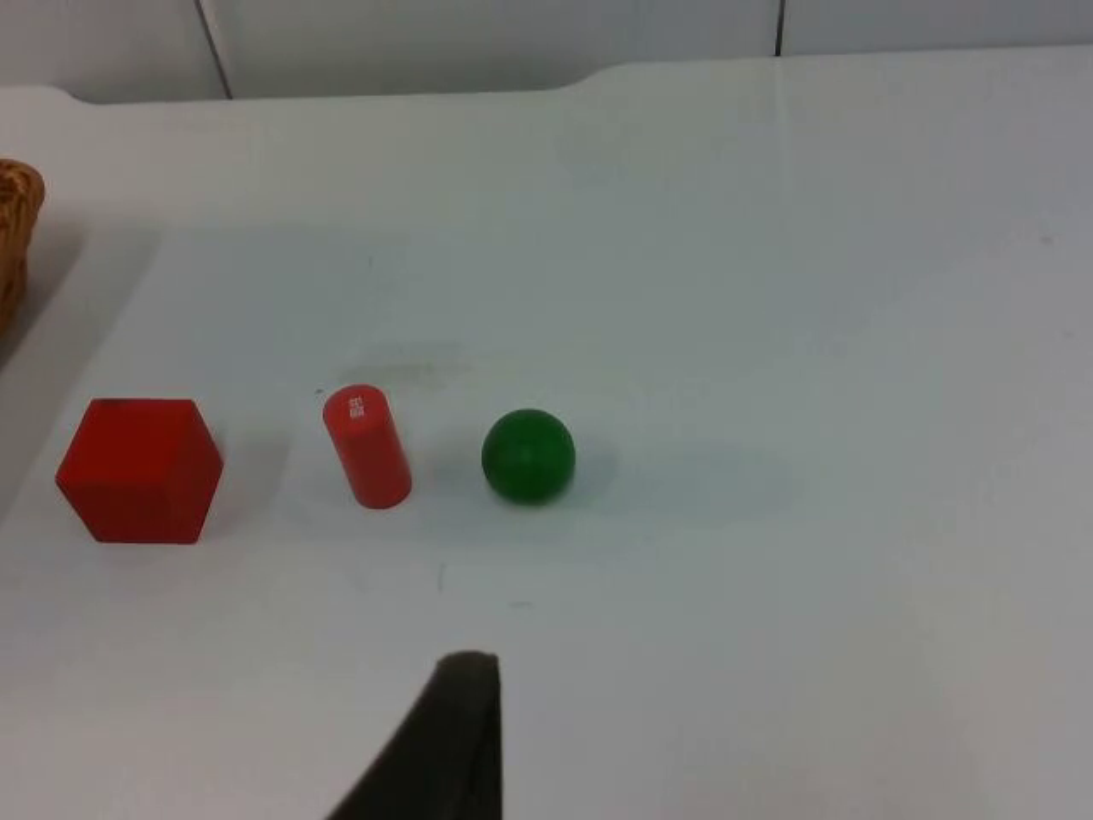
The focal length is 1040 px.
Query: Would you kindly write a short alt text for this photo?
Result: Three colourful objects on a white tabletop
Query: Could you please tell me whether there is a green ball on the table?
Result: Yes, there is.
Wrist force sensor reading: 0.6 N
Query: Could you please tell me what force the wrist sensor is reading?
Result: 0.6 N
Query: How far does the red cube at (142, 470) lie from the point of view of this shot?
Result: 456mm.
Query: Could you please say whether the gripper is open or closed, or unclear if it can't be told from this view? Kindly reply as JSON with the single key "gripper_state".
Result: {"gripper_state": "unclear"}
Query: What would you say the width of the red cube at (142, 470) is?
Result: 73mm.
